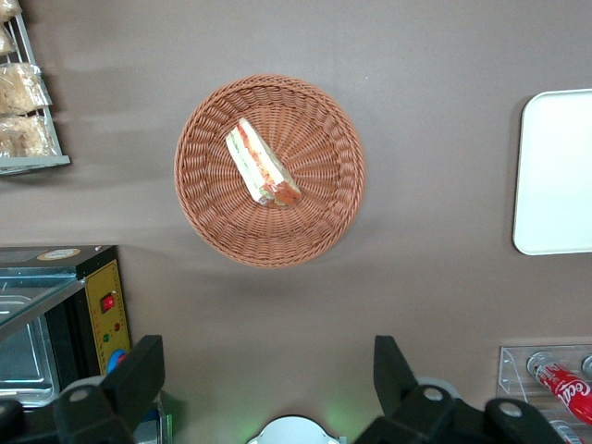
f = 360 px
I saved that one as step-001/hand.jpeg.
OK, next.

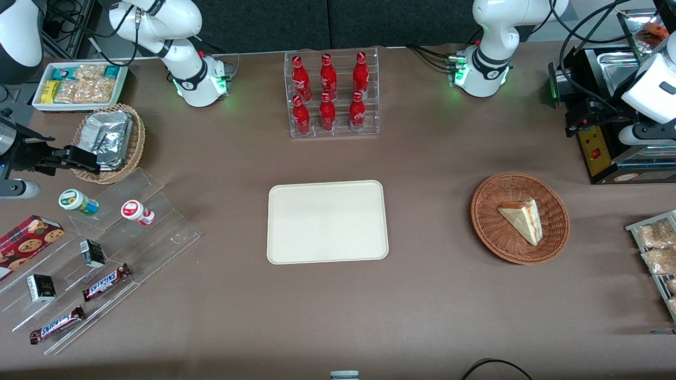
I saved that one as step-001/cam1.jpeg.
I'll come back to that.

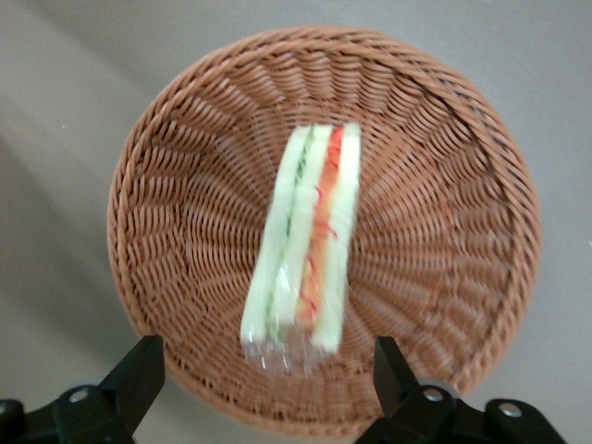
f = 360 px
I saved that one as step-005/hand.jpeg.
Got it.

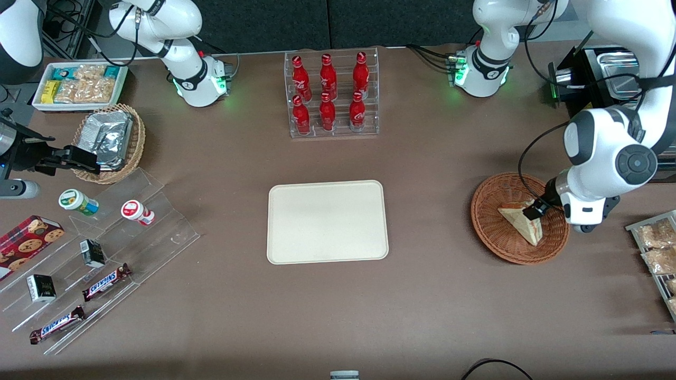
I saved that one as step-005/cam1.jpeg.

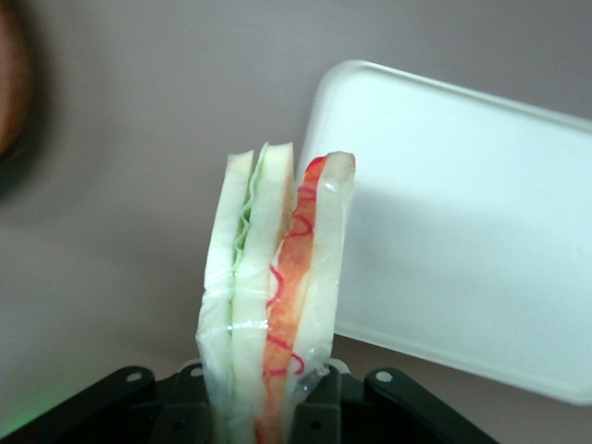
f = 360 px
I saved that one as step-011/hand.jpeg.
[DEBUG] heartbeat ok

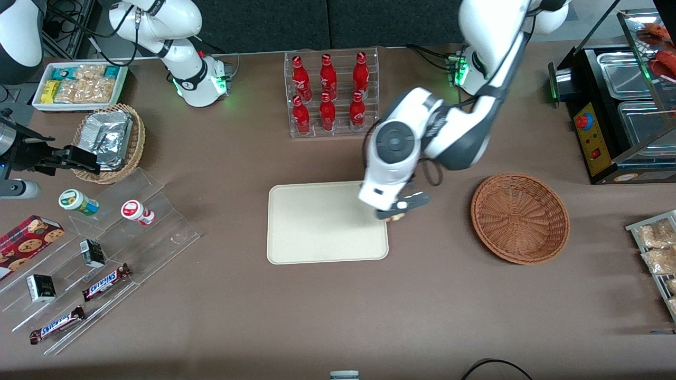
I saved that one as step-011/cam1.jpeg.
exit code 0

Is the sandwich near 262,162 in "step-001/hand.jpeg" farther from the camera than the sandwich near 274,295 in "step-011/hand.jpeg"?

yes

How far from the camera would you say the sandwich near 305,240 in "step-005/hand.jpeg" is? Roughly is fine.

about 0.20 m

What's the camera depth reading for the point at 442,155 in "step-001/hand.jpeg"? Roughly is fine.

about 0.59 m

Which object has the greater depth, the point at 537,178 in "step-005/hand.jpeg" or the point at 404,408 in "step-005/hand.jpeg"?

the point at 537,178 in "step-005/hand.jpeg"

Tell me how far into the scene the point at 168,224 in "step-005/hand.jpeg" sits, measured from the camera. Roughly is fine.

about 0.29 m

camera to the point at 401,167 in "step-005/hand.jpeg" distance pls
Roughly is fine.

about 0.26 m

